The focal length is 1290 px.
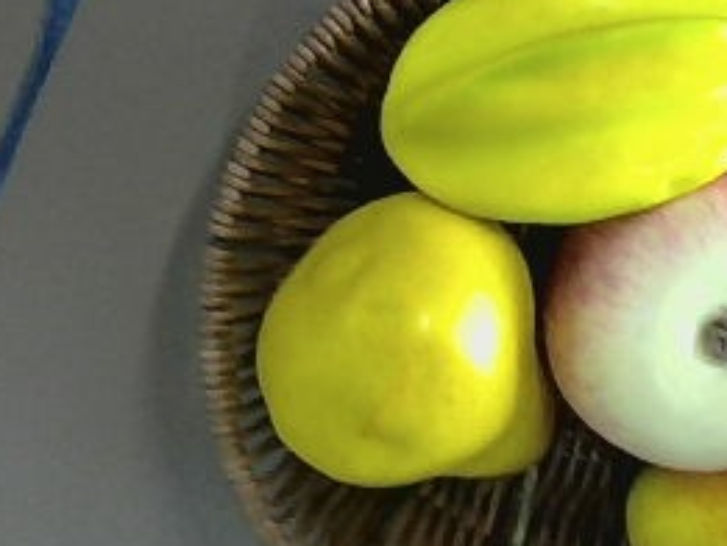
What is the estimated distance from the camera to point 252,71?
0.375 m

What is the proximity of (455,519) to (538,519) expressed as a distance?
0.026 meters

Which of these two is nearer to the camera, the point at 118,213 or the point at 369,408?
the point at 369,408

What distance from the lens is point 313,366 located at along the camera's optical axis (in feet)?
1.032

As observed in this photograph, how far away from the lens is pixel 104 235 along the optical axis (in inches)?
14.97

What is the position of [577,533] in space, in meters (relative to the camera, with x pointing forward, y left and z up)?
(0.394, -0.065, -0.078)

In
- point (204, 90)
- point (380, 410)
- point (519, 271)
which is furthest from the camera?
point (204, 90)

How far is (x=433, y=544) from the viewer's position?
1.256 feet

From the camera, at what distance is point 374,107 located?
0.358 metres

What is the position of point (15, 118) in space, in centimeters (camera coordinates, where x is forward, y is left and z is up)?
(37.3, 10.0, 4.5)

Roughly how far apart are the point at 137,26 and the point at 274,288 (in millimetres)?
87

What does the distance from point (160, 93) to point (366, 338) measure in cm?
11.1

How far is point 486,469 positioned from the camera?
34.7cm

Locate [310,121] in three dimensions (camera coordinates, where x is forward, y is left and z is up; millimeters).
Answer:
(347, 14, 41)

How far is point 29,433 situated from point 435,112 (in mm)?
160

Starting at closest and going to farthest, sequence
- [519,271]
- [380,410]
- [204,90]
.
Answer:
[380,410]
[519,271]
[204,90]

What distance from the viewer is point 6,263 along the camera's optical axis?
380 millimetres

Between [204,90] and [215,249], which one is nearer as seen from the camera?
[215,249]

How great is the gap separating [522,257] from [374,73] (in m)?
0.065

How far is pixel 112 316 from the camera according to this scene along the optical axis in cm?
38.4

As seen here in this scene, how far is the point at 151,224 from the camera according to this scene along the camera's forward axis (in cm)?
38.0

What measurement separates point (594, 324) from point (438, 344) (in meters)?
0.043
